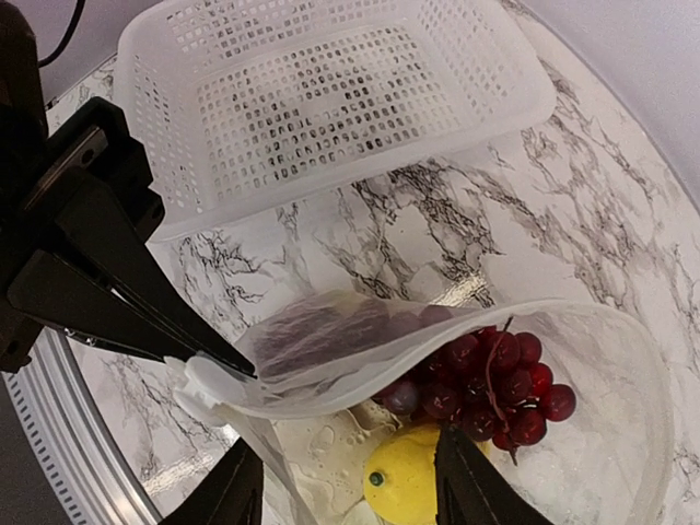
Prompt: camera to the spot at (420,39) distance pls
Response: 378 mm.

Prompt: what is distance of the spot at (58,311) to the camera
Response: It's roughly 85 mm from the lens.

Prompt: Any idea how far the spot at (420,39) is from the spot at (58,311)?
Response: Best guess: 432 mm.

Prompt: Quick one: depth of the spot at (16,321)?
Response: Roughly 89 mm.

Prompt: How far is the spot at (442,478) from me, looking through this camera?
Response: Its depth is about 80 mm.

